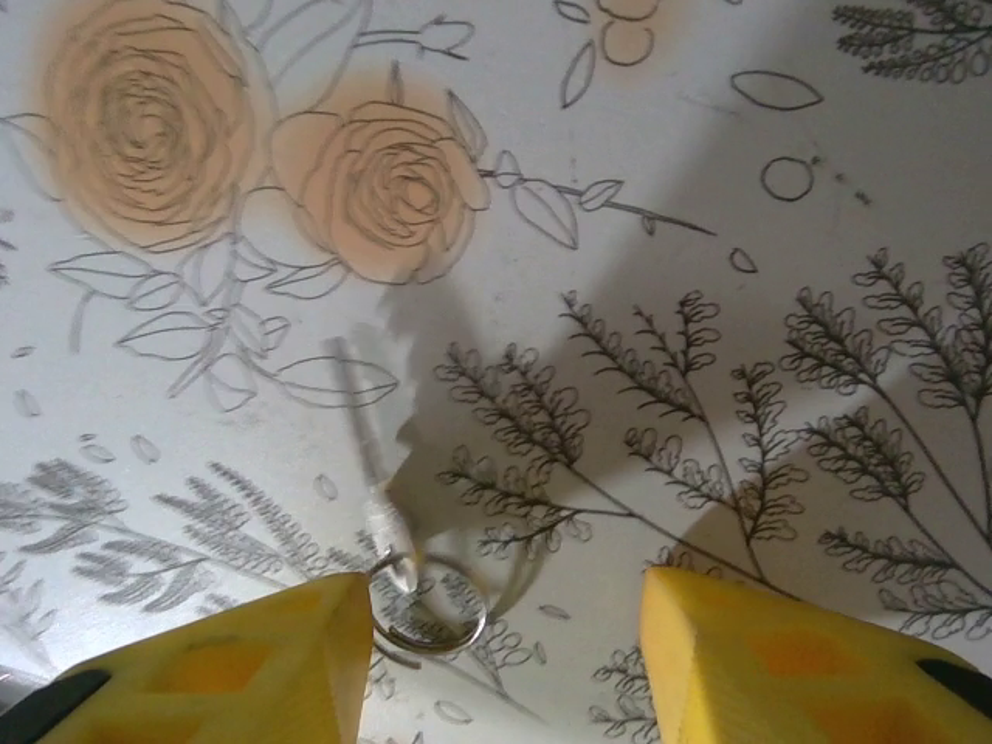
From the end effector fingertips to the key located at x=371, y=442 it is 3.3 cm.
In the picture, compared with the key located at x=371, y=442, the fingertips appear lower.
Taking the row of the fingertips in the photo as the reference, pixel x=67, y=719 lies below it.
